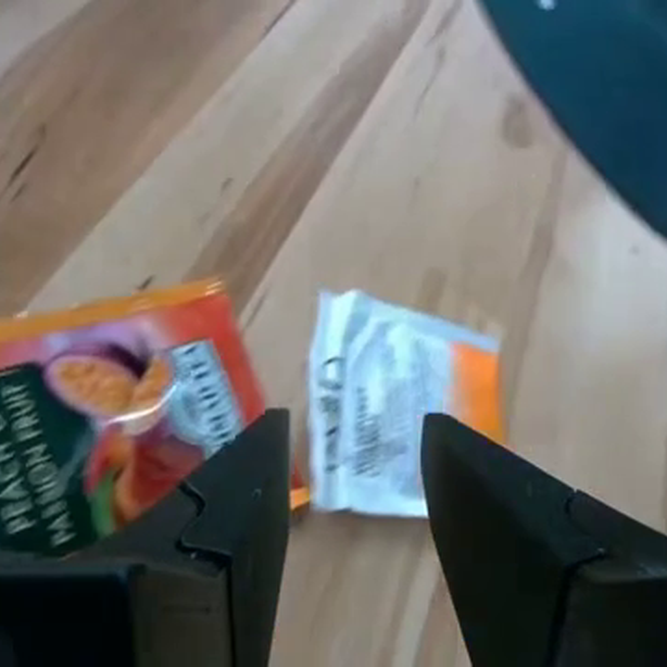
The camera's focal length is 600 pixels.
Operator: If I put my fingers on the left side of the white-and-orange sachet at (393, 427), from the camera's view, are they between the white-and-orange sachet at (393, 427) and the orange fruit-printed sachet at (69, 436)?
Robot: yes
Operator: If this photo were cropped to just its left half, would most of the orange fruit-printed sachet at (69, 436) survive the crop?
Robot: yes
